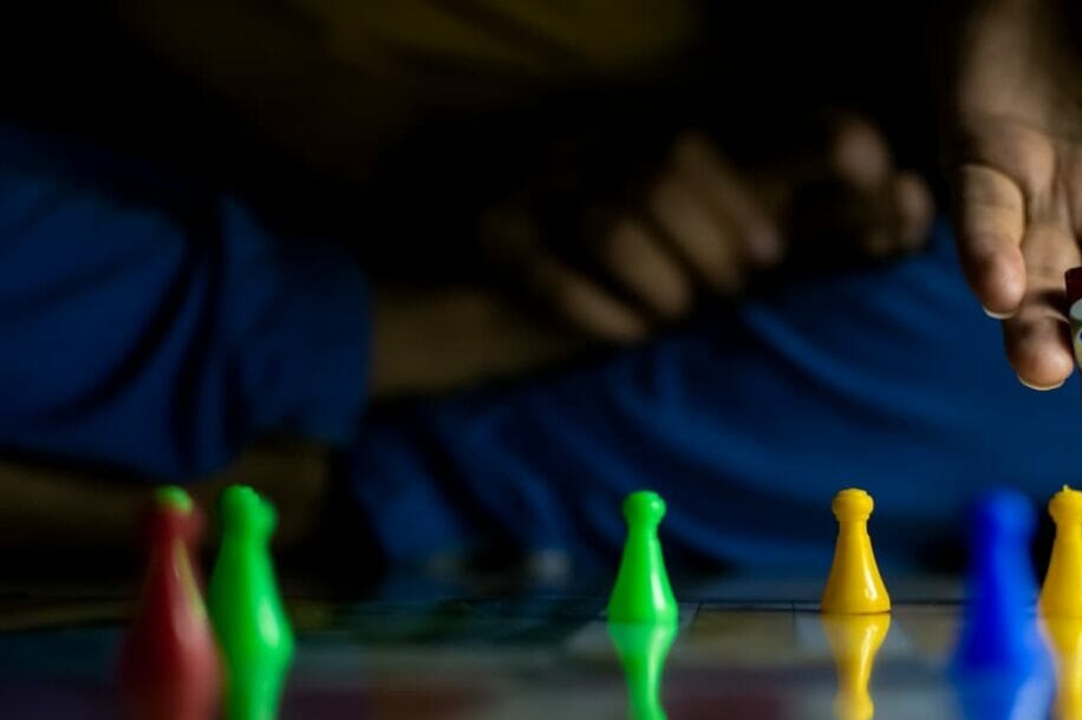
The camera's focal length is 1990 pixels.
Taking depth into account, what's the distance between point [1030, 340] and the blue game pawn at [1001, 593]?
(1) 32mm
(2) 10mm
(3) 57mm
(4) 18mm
(3) 57mm
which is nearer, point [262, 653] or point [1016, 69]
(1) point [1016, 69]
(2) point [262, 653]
(2) point [262, 653]
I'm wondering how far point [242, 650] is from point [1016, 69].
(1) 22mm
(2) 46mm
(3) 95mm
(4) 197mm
(4) 197mm
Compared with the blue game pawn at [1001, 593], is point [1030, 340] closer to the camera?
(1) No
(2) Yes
(1) No
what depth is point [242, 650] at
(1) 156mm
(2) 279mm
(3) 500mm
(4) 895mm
(2) 279mm
